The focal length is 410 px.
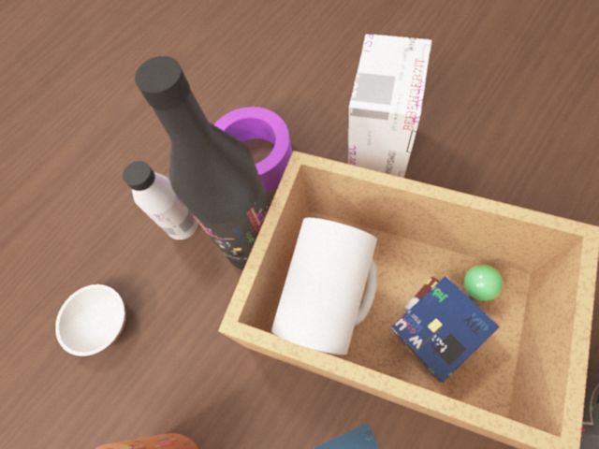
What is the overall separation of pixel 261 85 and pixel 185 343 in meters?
0.393

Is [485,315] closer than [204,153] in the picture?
No

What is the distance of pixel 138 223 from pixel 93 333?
5.93 inches

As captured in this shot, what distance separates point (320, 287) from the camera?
367mm

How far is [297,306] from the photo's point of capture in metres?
0.370

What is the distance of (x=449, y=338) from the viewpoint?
42.4cm

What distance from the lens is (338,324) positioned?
367mm

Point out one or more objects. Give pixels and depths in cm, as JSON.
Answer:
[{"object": "box", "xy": [444, 328], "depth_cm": 42.8}, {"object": "ball", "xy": [483, 282], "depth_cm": 44.6}, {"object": "bottle", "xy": [206, 163], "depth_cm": 32.2}, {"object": "bowl", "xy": [90, 320], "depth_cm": 51.2}]

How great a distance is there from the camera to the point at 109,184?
23.38 inches

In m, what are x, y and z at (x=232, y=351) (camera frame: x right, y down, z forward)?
(-0.078, 0.148, 0.484)

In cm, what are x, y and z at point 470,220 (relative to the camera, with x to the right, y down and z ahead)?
(17.3, -0.4, 42.1)

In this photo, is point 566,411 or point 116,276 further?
point 116,276

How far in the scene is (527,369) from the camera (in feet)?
1.358

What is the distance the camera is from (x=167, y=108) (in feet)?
0.884

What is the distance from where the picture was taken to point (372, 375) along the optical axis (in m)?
0.347

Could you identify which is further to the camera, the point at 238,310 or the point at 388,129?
the point at 388,129

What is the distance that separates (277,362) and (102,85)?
1.715 ft

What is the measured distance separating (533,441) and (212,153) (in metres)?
0.331
